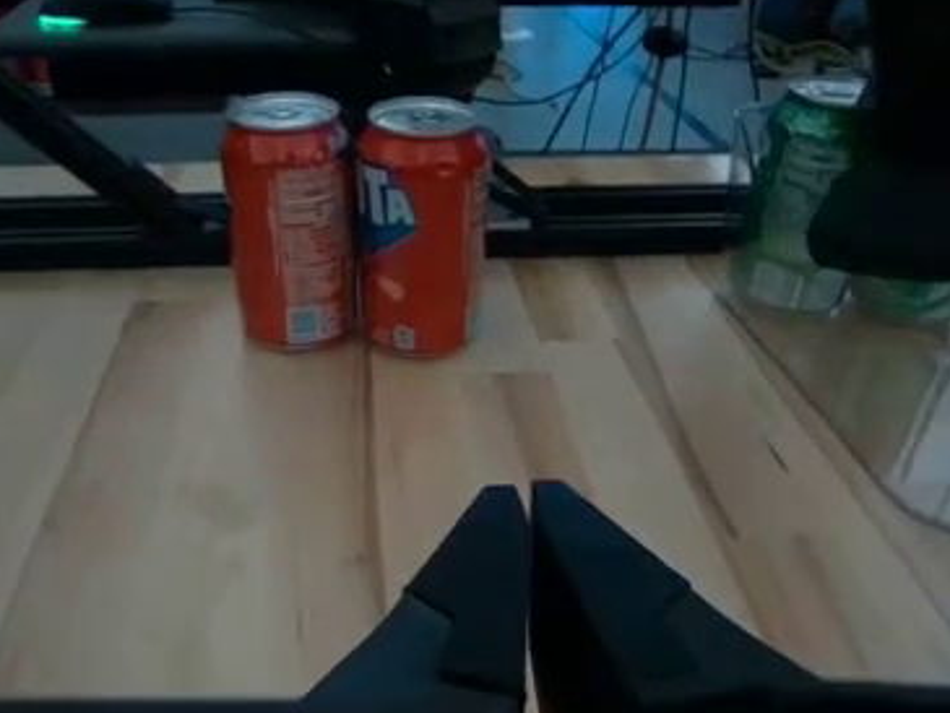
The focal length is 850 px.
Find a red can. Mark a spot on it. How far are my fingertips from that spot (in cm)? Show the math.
Where the fingertips would meet: at (501, 516), depth ≈ 10.9 cm
Red can: at (422, 149), depth ≈ 38.9 cm
Ahead = object depth - fingertip depth = 38.9 - 10.9 = 28.0 cm
Right of the fingertips ≈ -0.9 cm
Down from the fingertips ≈ -12.1 cm
Total distance = √(ahead² + right² + down²) = √(28.0² + (-0.9)² + (-12.1)²) = 30.5 cm
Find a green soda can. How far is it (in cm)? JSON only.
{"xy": [886, 305], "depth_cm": 48.5}
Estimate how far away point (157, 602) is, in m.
0.313
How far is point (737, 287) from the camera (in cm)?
50.7
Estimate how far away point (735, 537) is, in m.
0.344
